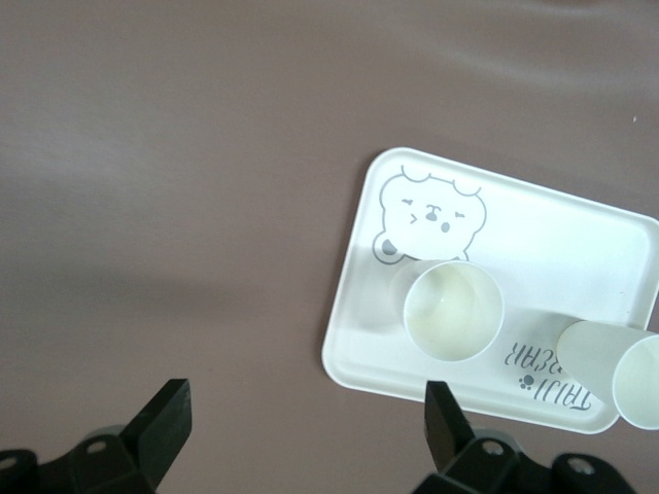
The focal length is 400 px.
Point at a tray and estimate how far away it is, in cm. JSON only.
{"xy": [577, 237], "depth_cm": 38.3}
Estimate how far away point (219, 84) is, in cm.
34.0
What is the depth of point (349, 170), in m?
0.357
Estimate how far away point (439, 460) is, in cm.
13.0
